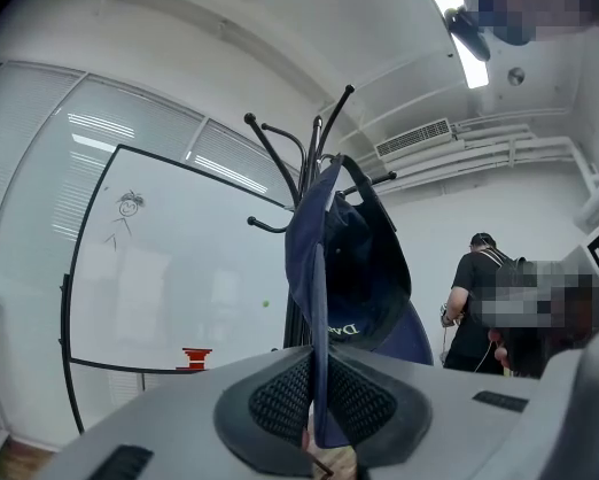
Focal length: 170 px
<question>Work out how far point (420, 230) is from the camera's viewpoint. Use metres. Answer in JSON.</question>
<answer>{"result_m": 2.10}</answer>
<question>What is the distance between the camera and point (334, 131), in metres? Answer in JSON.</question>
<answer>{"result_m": 2.32}</answer>
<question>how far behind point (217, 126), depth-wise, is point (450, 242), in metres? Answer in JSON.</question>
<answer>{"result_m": 0.47}</answer>
